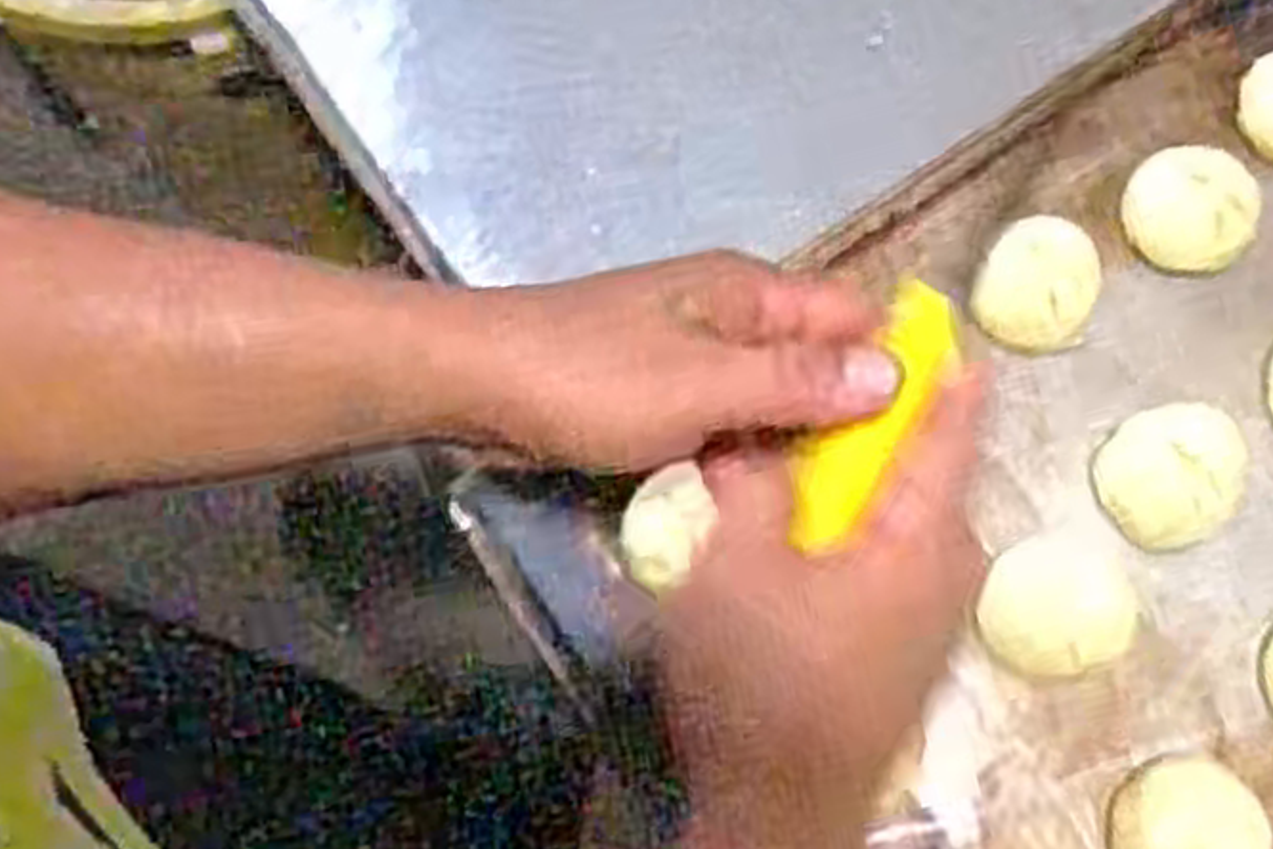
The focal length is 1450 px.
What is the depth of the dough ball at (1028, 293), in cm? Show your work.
Opposite edges: (1035, 214), (1035, 355)
True size ≈ 5.6 cm
Size in pixels = 355 - 214 = 141 px
Distance = focal length × true size / size in pixels = 1450 × 5.6 / 141 = 57.6 cm
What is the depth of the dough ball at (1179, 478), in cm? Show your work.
Opposite edges: (1089, 475), (1248, 475)
True size ≈ 6.1 cm
Size in pixels = 1248 - 1089 = 159 px
Distance = focal length × true size / size in pixels = 1450 × 6.1 / 159 = 55.6 cm
